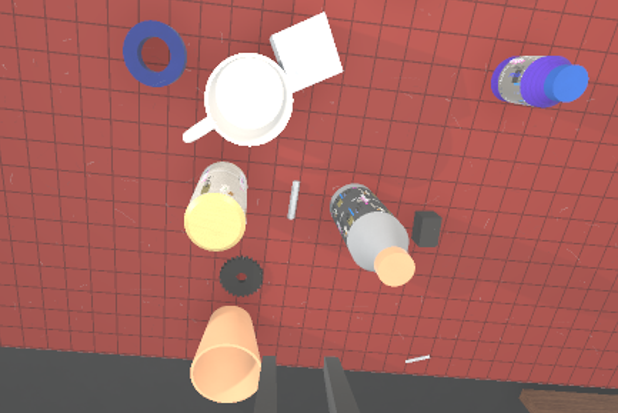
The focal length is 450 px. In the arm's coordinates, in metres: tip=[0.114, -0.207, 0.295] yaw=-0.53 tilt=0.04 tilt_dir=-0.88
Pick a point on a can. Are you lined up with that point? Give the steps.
Can: at (217, 207)
Spot straight below the gripper: (265, 146)
Error right in the image ≈ -0.044 m
Error up in the image ≈ -0.028 m
Image right, in the arm's axes = (cos(yaw), sin(yaw)) = (cos(-0.53), sin(-0.53)) = (0.863, -0.506)
Image up, in the arm's axes = (-sin(yaw), cos(yaw)) = (0.506, 0.863)
Move = error right · image right + error up · image up = -0.044 · (0.863, -0.506) + (-0.028) · (0.506, 0.863) = (-0.052, -0.002) m
New position = tip + move = (0.114, -0.207) + (-0.052, -0.002) = (0.062, -0.209) m
Length of the move = √((-0.052)² + (-0.002)²) = 0.052 m
Lined up (within 0.02 m)? 0.052 ≥ 0.02, so no
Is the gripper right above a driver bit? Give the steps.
Driver bit: at (293, 199)
Spot straight below the gripper: (265, 146)
Error right in the image ≈ 0.032 m
Error up in the image ≈ -0.058 m
Image right, in the arm's axes = (cos(yaw), sin(yaw)) = (cos(-0.53), sin(-0.53)) = (0.863, -0.506)
Image up, in the arm's axes = (-sin(yaw), cos(yaw)) = (0.506, 0.863)
Move = error right · image right + error up · image up = 0.032 · (0.863, -0.506) + (-0.058) · (0.506, 0.863) = (-0.002, -0.066) m
New position = tip + move = (0.114, -0.207) + (-0.002, -0.066) = (0.112, -0.273) m
Length of the move = √((-0.002)² + (-0.066)²) = 0.066 m
Lined up (within 0.02 m)? 0.066 ≥ 0.02, so no
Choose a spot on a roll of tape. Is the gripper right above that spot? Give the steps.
Roll of tape: at (136, 57)
Spot straight below the gripper: (265, 146)
Error right in the image ≈ -0.126 m
Error up in the image ≈ 0.087 m
Image right, in the arm's axes = (cos(yaw), sin(yaw)) = (cos(-0.53), sin(-0.53)) = (0.863, -0.506)
Image up, in the arm's axes = (-sin(yaw), cos(yaw)) = (0.506, 0.863)
Move = error right · image right + error up · image up = -0.126 · (0.863, -0.506) + 0.087 · (0.506, 0.863) = (-0.065, 0.139) m
New position = tip + move = (0.114, -0.207) + (-0.065, 0.139) = (0.049, -0.068) m
Length of the move = √((-0.065)² + 0.139²) = 0.153 m
Lined up (within 0.02 m)? 0.153 ≥ 0.02, so no
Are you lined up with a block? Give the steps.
Block: at (307, 52)
Spot straight below the gripper: (265, 146)
Error right in the image ≈ 0.034 m
Error up in the image ≈ 0.093 m
Image right, in the arm's axes = (cos(yaw), sin(yaw)) = (cos(-0.53), sin(-0.53)) = (0.863, -0.506)
Image up, in the arm's axes = (-sin(yaw), cos(yaw)) = (0.506, 0.863)
Move = error right · image right + error up · image up = 0.034 · (0.863, -0.506) + 0.093 · (0.506, 0.863) = (0.076, 0.063) m
New position = tip + move = (0.114, -0.207) + (0.076, 0.063) = (0.190, -0.144) m
Length of the move = √(0.076² + 0.063²) = 0.099 m
Lined up (within 0.02 m)? 0.099 ≥ 0.02, so no
